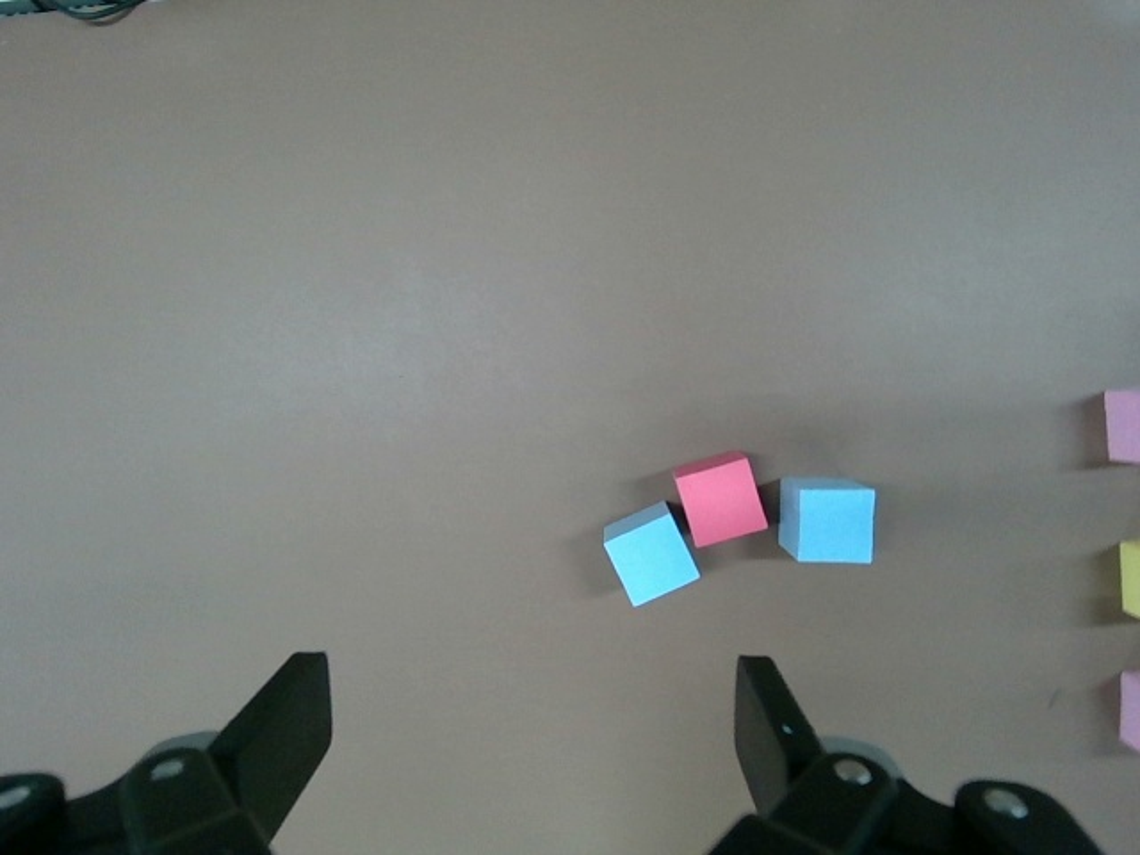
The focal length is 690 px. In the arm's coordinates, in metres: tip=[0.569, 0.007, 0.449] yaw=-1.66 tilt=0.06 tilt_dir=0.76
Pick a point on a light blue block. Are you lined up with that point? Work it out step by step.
Light blue block: at (651, 556)
Where the gripper would land: (590, 481)
Gap right in the image ≈ 0.050 m
Gap up in the image ≈ -0.056 m
Image right, in the arm's axes = (cos(yaw), sin(yaw)) = (cos(-1.66), sin(-1.66)) = (-0.089, -0.996)
Image up, in the arm's axes = (-sin(yaw), cos(yaw)) = (0.996, -0.089)
Move = gap right * image right + gap up * image up = 0.050 * (-0.089, -0.996) + (-0.056) * (0.996, -0.089) = (-0.060, -0.045) m
Target = tip + move = (0.569, 0.007) + (-0.060, -0.045) = (0.509, -0.038) m
Length of the move = sqrt((-0.060)^2 + (-0.045)^2) = 0.075 m
Lined up (within 0.02 m)? 0.075 >= 0.02, so no
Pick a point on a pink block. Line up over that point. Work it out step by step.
Pink block: at (718, 490)
Where the gripper would land: (590, 481)
Gap right in the image ≈ 0.106 m
Gap up in the image ≈ -0.002 m
Image right, in the arm's axes = (cos(yaw), sin(yaw)) = (cos(-1.66), sin(-1.66)) = (-0.089, -0.996)
Image up, in the arm's axes = (-sin(yaw), cos(yaw)) = (0.996, -0.089)
Move = gap right * image right + gap up * image up = 0.106 * (-0.089, -0.996) + (-0.002) * (0.996, -0.089) = (-0.011, -0.105) m
Target = tip + move = (0.569, 0.007) + (-0.011, -0.105) = (0.558, -0.098) m
Length of the move = sqrt((-0.011)^2 + (-0.105)^2) = 0.106 m
Lined up before the move (within 0.02 m)? 0.106 >= 0.02, so no
